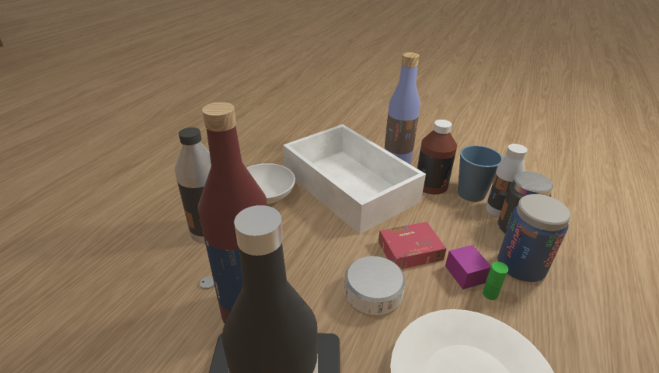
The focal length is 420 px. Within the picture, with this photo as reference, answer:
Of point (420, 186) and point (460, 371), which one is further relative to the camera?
point (420, 186)

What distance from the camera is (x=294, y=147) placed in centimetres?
82.8

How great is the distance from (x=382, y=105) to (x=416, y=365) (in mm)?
757

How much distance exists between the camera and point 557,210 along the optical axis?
0.576 meters

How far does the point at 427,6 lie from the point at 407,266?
178.4cm

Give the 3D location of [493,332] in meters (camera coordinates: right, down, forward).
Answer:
(0.210, 0.187, 0.533)

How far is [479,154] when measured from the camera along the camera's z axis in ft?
2.578

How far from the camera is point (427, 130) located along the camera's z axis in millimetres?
1006

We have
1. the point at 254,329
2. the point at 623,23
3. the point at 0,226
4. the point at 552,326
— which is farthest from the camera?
the point at 623,23

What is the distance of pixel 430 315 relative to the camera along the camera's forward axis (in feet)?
1.789

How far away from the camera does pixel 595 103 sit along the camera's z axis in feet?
3.770

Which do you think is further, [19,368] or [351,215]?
[351,215]

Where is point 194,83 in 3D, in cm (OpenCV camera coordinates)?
(-39.6, -30.2, 122.4)

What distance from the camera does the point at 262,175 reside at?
817mm

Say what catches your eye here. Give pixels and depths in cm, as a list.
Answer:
- bin (356, 175): 84.2 cm
- jar (534, 237): 57.0 cm
- cup (476, 175): 73.8 cm
- bottle (437, 158): 75.0 cm

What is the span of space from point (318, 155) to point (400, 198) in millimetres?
229

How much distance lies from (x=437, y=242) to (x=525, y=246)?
0.125 m

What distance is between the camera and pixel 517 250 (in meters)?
0.598
